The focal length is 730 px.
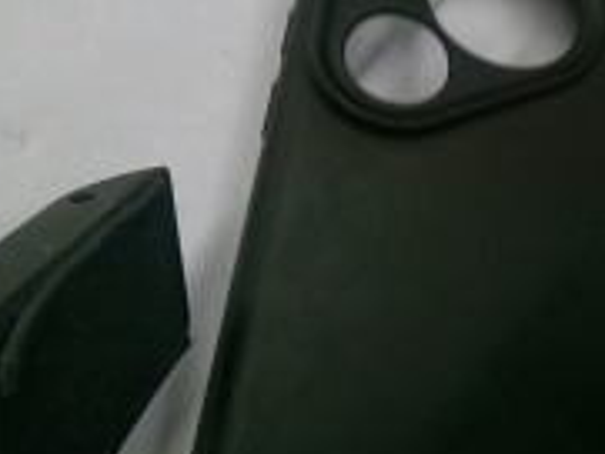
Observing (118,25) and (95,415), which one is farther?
(118,25)

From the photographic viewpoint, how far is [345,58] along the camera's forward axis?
130mm

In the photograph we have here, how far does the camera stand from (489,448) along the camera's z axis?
9.7 centimetres

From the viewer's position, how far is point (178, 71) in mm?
127

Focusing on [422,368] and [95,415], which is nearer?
[95,415]

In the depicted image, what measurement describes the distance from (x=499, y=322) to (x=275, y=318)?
32mm

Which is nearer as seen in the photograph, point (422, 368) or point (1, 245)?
point (1, 245)

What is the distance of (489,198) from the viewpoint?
0.362 feet

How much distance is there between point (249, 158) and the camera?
0.400 ft

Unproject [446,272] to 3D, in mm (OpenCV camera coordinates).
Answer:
(21, 7, 106)

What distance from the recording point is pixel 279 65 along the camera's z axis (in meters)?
0.121

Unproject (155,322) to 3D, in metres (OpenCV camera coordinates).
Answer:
(-0.016, 0.011, 0.089)

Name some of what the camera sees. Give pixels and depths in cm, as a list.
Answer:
- case (489, 285): 10.6 cm

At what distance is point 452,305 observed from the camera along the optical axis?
104mm

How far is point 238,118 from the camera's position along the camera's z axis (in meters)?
0.124

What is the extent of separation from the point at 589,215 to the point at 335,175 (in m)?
0.041

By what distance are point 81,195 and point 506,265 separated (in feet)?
0.193

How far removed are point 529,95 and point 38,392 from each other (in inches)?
3.36
